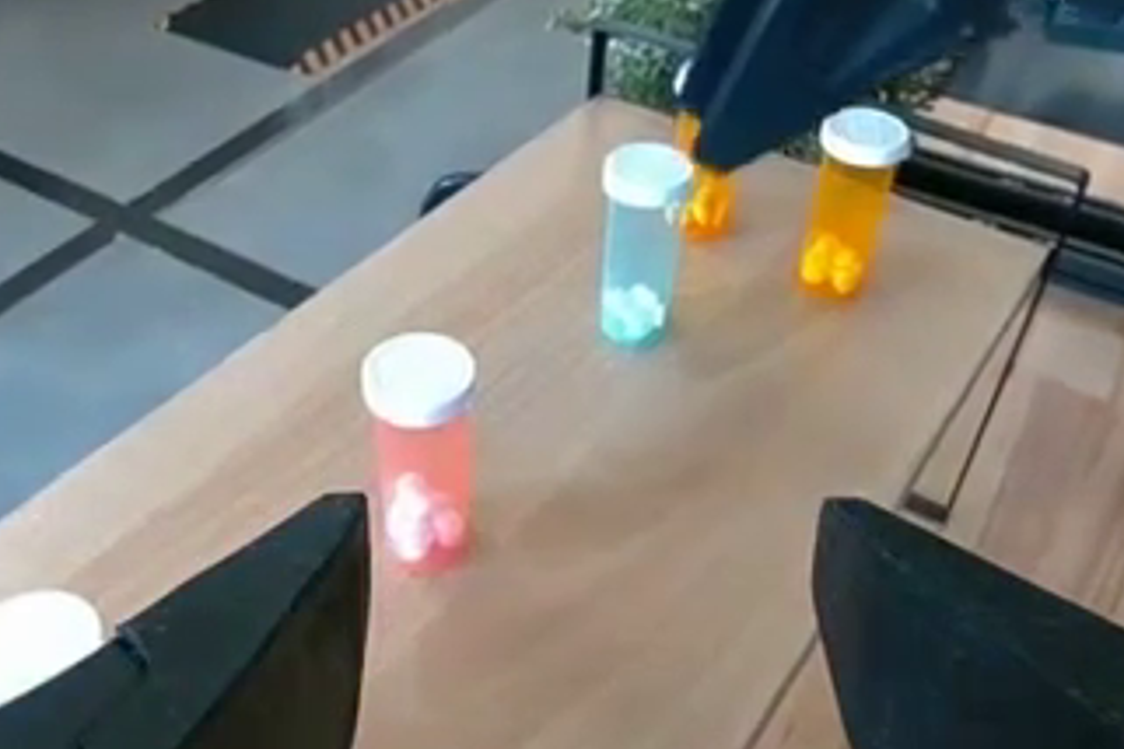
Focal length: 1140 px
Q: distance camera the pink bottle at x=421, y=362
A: 26.9 cm.
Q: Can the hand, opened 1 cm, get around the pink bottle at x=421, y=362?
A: No.
